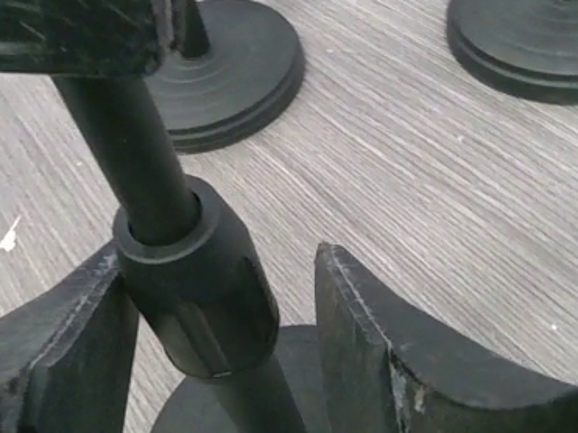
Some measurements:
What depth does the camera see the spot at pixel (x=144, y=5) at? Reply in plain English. The z-distance from the camera to the spot at pixel (x=144, y=5) is 64 mm.
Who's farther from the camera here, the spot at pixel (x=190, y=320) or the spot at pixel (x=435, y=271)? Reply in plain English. In this photo, of the spot at pixel (x=190, y=320) and the spot at pixel (x=435, y=271), the more distant one is the spot at pixel (x=435, y=271).
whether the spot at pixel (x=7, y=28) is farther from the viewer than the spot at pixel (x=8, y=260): No.
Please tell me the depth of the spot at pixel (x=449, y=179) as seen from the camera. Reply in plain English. From where the picture was taken, the spot at pixel (x=449, y=179) is about 293 mm away.
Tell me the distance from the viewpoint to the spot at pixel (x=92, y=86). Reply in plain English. The distance between the camera and the spot at pixel (x=92, y=86) comes out to 85 mm.
